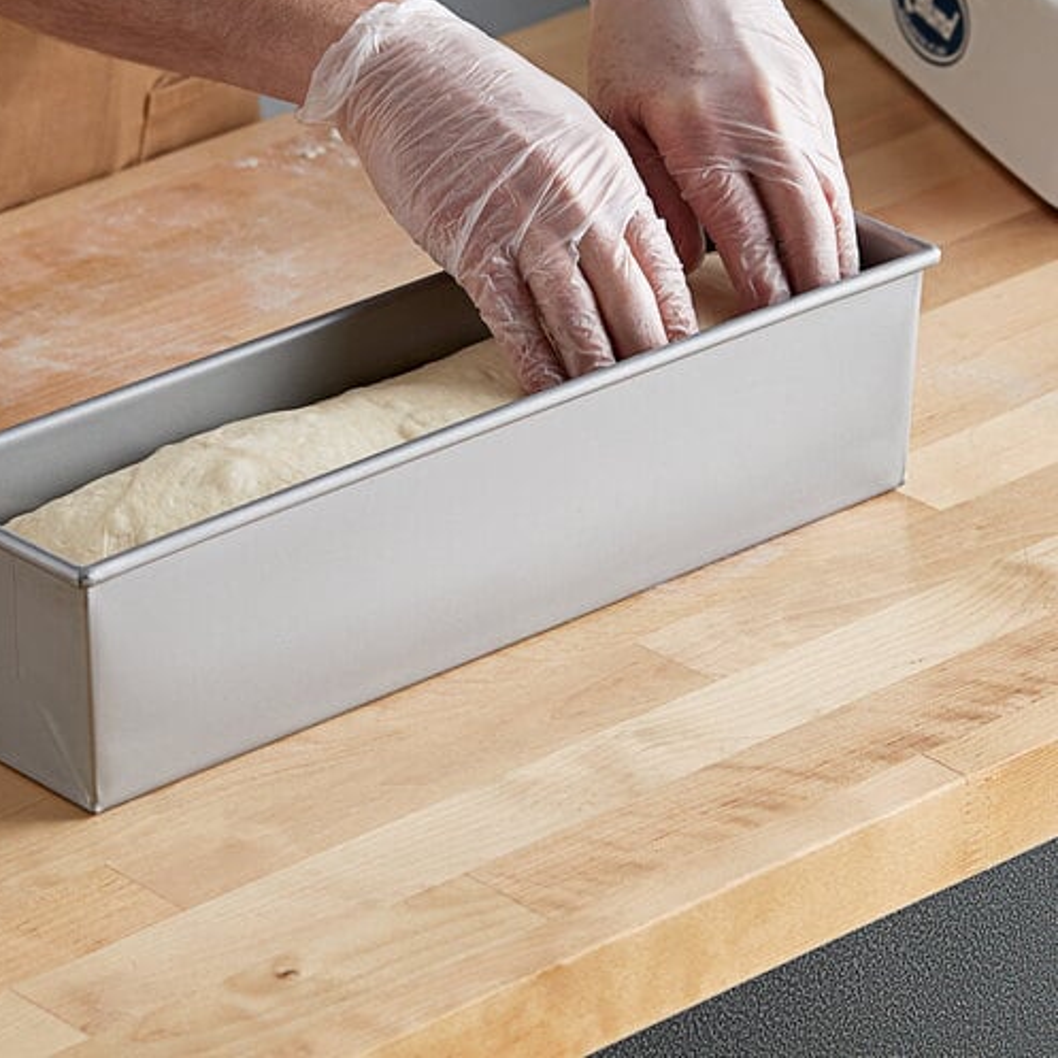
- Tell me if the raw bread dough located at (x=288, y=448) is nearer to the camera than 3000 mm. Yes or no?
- Yes
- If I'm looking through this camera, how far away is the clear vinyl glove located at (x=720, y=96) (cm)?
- About 141.0 cm
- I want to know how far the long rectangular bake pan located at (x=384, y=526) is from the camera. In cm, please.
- About 123.1 cm
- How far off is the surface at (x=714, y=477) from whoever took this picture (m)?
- About 1.324 m
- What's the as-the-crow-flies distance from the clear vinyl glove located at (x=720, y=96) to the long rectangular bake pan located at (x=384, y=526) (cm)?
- About 27.3 cm
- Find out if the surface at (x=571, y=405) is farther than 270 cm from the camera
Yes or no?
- No
